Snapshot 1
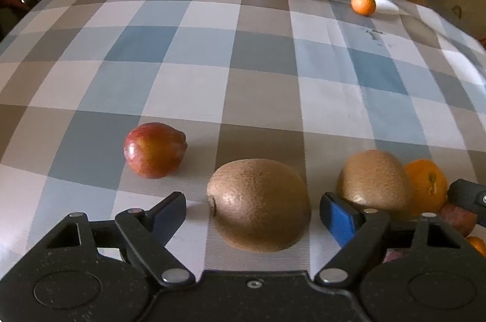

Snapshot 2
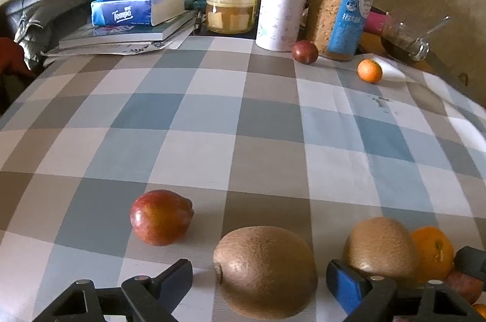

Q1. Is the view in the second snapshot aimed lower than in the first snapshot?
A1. no

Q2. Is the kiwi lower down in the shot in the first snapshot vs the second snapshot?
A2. no

